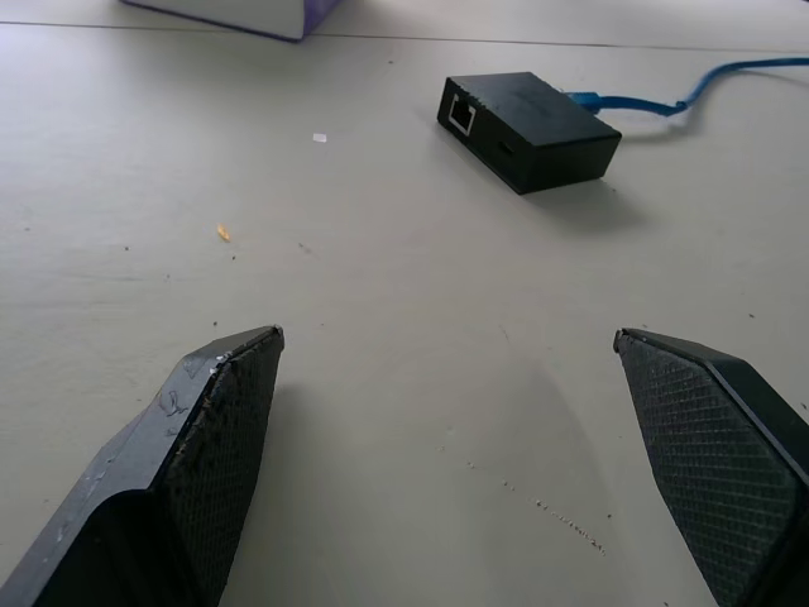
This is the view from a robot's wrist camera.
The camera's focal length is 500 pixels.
A gripper closing on the small black box at column 523, row 127 needs an opening of about 7cm.
Measured from the camera, the small black box at column 523, row 127 is 18cm away.
